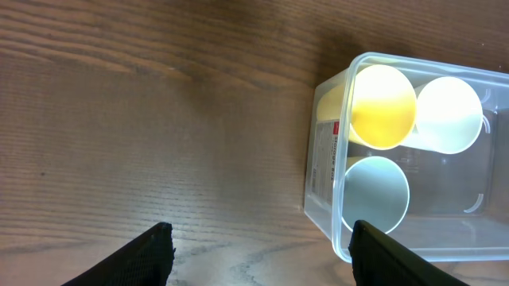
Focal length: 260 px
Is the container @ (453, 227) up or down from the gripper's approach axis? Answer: down
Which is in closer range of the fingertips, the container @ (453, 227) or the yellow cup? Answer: the yellow cup
